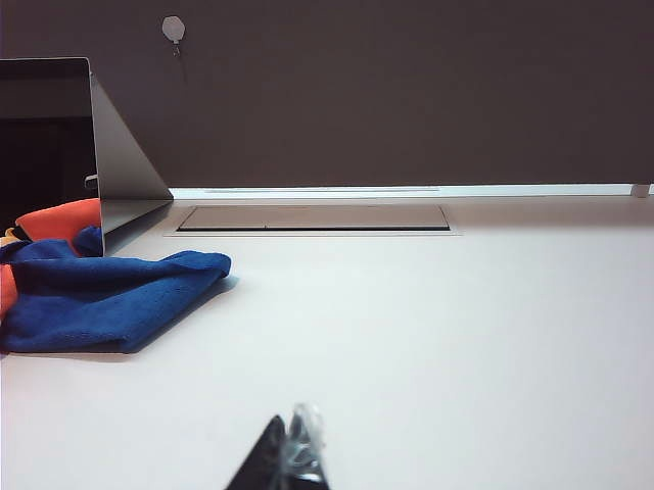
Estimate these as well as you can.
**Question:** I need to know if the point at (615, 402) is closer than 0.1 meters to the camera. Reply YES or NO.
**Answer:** NO

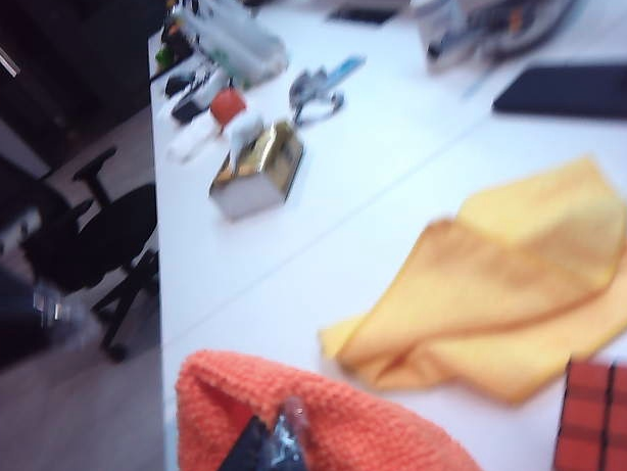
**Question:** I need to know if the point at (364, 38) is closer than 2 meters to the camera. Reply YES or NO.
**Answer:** YES

